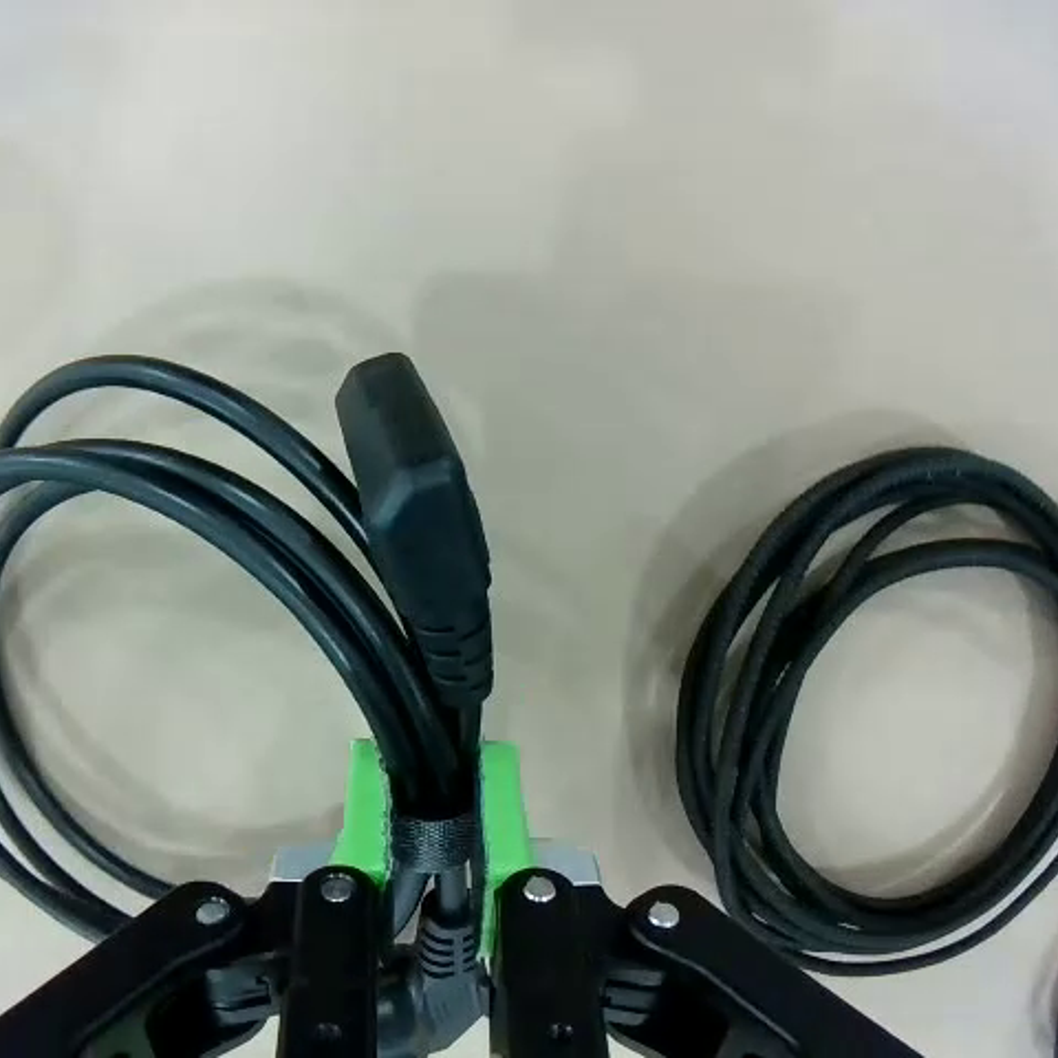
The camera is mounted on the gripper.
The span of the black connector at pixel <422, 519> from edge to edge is 1.6 centimetres.
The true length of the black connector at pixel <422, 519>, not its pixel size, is 6.5 centimetres.
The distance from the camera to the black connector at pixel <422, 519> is 10.8 centimetres.
